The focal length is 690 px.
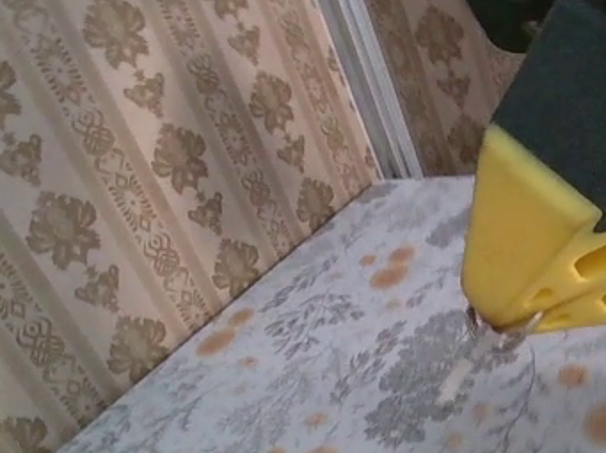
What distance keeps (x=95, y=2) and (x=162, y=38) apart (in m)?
0.072

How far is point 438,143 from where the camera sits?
89.9 centimetres

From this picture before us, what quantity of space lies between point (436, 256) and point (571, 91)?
0.552 meters

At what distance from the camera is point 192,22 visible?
2.450 feet

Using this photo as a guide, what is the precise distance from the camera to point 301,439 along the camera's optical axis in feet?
1.661

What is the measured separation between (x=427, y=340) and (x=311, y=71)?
42.6 centimetres

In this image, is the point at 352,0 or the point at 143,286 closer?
the point at 143,286

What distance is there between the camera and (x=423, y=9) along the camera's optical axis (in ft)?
2.654

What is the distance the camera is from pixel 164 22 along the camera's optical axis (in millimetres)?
724

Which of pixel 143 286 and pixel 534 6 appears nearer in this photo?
pixel 534 6

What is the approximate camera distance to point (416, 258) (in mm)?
686

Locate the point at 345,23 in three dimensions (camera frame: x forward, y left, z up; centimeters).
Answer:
(86.2, -5.4, 24.8)

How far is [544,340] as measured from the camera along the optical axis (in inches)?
19.33

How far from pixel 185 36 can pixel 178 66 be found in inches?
1.31

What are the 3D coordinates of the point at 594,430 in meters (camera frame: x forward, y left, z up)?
(0.396, -0.177, -0.124)

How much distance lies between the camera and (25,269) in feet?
2.063

